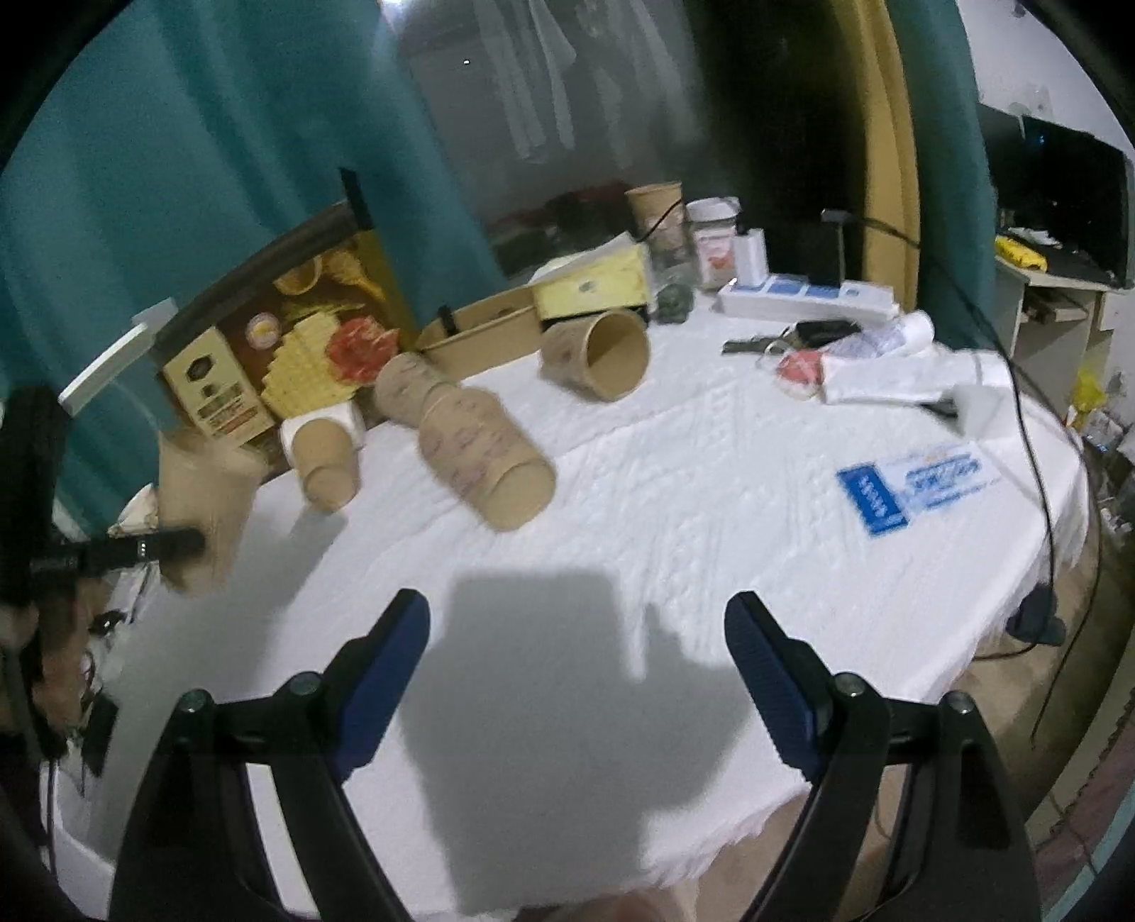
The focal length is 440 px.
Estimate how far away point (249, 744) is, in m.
0.052
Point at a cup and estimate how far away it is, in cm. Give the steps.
Pixel: (601, 353)
Edges: (543, 371), (649, 347)
Size in the image = sqrt((649 - 543)^2 + (371 - 347)^2) = 109 px
True size: about 9.9 cm
Depth = focal length * true size / size in the image = 440 * 9.9 / 109 = 40.0 cm
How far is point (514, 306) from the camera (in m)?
0.543
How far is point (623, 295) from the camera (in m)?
0.425
